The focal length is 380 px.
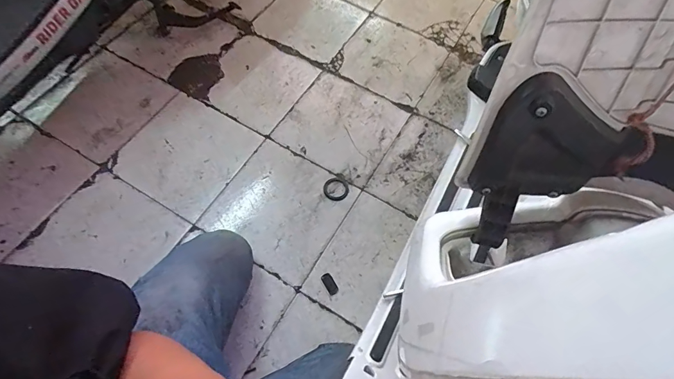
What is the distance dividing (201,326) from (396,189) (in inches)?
22.54

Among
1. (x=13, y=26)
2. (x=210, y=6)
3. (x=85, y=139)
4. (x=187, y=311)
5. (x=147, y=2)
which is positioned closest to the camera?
(x=187, y=311)

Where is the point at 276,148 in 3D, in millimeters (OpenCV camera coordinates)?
(-164, -112, 1033)

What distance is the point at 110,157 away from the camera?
0.985m

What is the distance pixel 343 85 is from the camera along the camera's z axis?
112.2 centimetres

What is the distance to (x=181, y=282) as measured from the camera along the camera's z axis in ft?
2.027

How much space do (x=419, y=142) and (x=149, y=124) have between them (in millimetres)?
737

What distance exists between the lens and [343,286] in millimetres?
875

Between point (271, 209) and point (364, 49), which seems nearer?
point (271, 209)

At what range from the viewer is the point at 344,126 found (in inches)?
41.94

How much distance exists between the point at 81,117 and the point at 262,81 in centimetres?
50.4

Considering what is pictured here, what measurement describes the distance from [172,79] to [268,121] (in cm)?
36.4

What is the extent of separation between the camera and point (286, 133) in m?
1.052

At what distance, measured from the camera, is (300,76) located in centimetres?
114.1

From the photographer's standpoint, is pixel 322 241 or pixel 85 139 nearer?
pixel 322 241

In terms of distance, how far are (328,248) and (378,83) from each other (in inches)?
20.98

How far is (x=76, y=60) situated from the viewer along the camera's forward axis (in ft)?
3.444

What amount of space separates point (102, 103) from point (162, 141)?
0.243m

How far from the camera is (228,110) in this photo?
3.503 ft

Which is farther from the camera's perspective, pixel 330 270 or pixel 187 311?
pixel 330 270

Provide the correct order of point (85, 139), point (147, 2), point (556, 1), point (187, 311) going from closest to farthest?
point (556, 1), point (187, 311), point (85, 139), point (147, 2)

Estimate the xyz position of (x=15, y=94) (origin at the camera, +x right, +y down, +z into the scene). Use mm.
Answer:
(-868, -257, 1032)

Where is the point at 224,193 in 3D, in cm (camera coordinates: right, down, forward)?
(-28.3, 1.0, 96.1)
